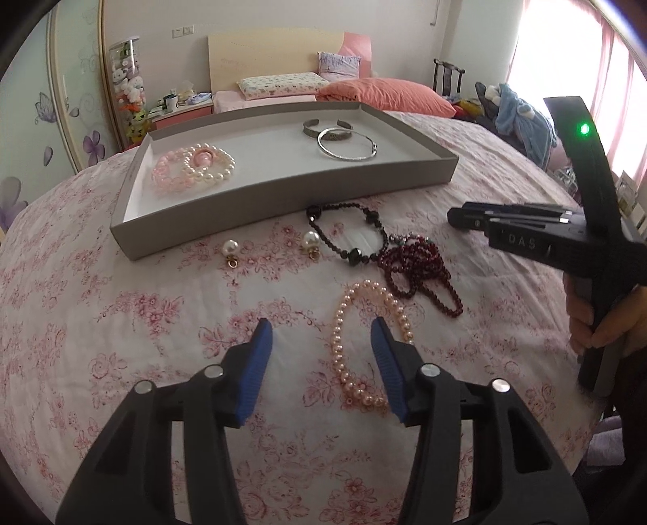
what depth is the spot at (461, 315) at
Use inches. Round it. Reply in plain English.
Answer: The spot at (461, 315) sits 6in from the camera.
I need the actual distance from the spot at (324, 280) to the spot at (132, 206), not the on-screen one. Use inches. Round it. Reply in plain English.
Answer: The vector from the spot at (324, 280) to the spot at (132, 206) has a length of 7in.
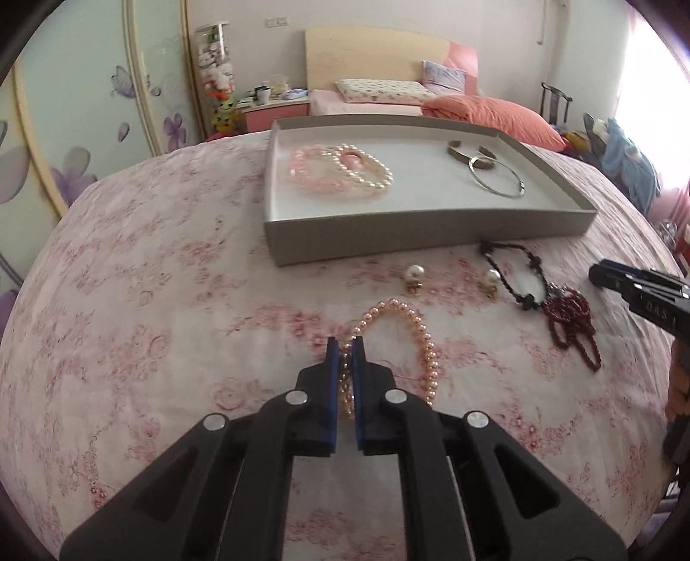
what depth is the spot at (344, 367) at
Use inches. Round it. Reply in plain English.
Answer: The spot at (344, 367) sits 5in from the camera.
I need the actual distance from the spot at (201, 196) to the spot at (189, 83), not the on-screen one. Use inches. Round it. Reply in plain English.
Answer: The vector from the spot at (201, 196) to the spot at (189, 83) has a length of 79in.
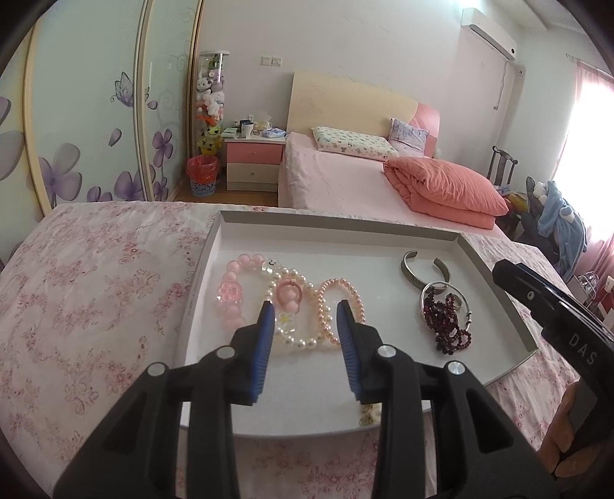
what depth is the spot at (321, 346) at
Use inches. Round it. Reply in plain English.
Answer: The spot at (321, 346) sits 7in from the camera.
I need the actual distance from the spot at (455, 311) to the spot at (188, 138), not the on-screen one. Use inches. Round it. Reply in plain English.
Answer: The vector from the spot at (455, 311) to the spot at (188, 138) has a length of 87in.
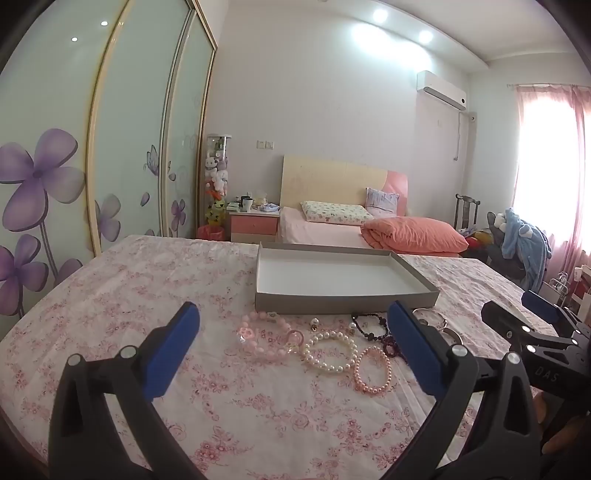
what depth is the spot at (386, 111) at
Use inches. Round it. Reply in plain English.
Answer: The spot at (386, 111) sits 86in from the camera.
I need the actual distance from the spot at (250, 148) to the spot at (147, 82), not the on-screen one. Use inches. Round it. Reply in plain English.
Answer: The vector from the spot at (250, 148) to the spot at (147, 82) has a length of 54in.
